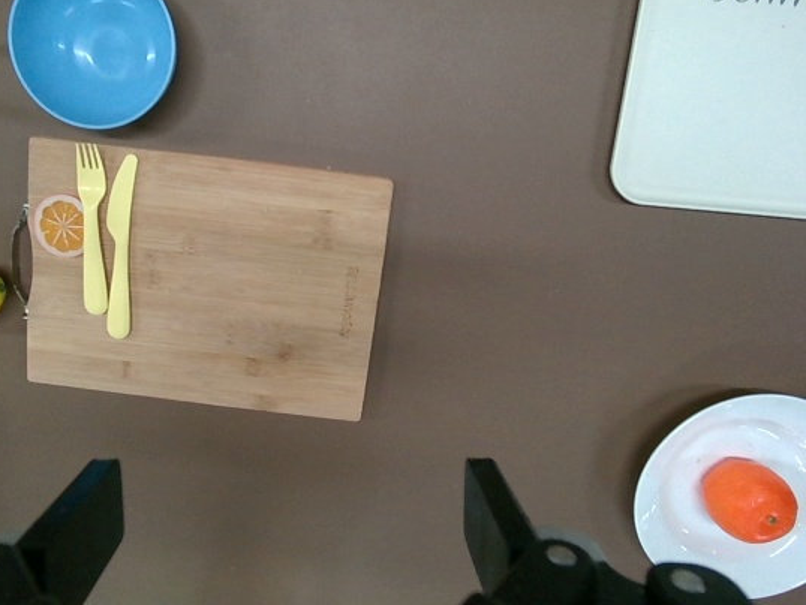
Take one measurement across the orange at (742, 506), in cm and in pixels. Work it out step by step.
True span ≈ 7.2 cm
Edges: (721, 528), (775, 474)
Span in the image = √((775 − 721)² + (528 − 474)²) = 76 px
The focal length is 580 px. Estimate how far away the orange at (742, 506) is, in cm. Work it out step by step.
Distance = focal length × true span / span in the image = 580 × 7.2 / 76 = 54.9 cm
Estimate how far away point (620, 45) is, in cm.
50.7
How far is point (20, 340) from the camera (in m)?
0.57
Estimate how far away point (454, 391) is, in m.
0.57
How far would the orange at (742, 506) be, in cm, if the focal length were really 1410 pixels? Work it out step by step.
Distance = focal length × true span / span in the image = 1410 × 7.2 / 76 = 133.6 cm
